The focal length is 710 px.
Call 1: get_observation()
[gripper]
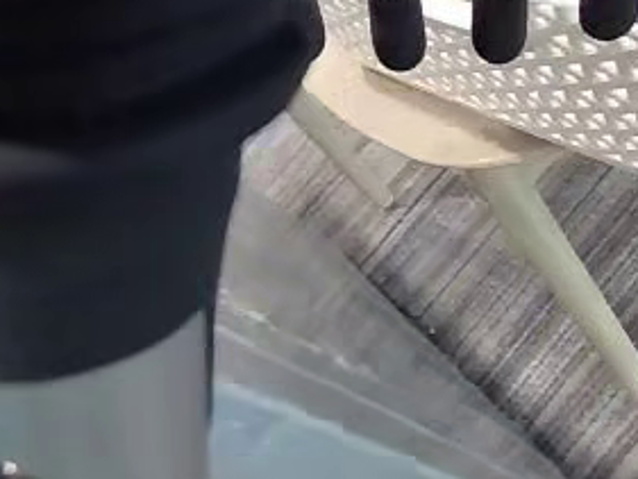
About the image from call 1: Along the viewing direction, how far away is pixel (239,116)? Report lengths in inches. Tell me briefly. Its depth is about 2.4 in.
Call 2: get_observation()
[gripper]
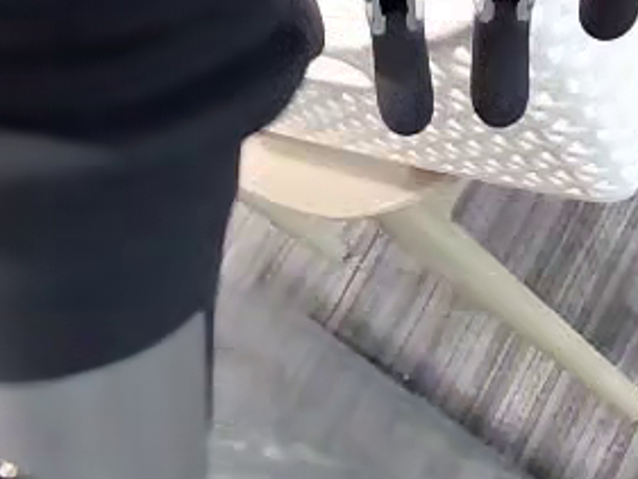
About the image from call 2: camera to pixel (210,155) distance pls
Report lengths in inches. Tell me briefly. Its depth is about 2.4 in.
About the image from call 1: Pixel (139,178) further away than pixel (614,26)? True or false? False.
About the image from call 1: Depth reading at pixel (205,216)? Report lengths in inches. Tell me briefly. About 2.5 in.
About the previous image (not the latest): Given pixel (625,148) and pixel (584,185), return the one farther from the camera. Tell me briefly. Pixel (584,185) is further away.
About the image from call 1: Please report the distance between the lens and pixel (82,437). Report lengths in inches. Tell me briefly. 2.9 in from the camera.
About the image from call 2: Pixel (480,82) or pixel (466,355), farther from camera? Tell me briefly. I think pixel (466,355).
